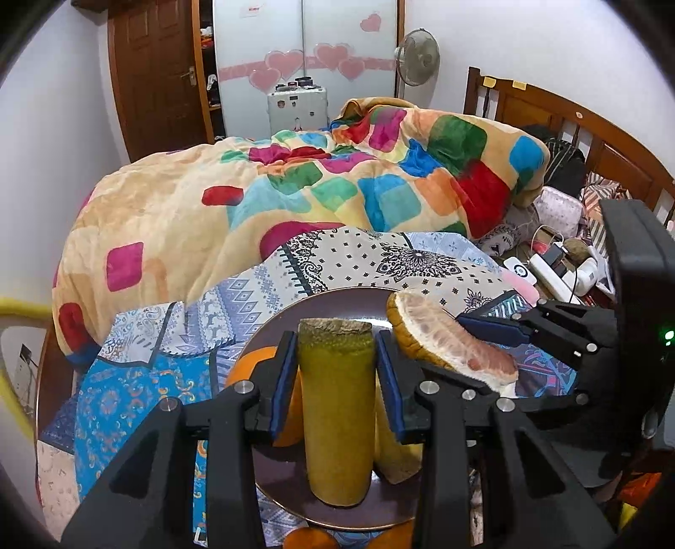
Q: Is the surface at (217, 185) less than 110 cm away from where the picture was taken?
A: yes
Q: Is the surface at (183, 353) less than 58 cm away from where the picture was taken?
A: yes
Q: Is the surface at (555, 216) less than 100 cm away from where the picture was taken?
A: yes
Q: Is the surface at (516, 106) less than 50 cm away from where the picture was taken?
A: no
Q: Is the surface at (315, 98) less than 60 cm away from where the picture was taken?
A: no
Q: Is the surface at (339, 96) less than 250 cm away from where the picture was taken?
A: yes
